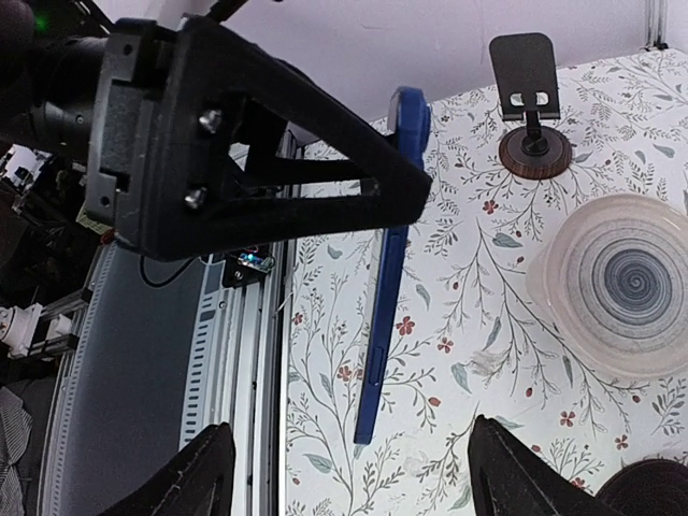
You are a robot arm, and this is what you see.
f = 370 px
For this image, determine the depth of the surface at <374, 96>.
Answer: 0.60 meters
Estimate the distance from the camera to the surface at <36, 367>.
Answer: 0.68 meters
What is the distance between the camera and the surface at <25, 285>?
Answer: 2.02 meters
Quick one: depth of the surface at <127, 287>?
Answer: 0.62 meters
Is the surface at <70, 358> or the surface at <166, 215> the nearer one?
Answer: the surface at <166, 215>
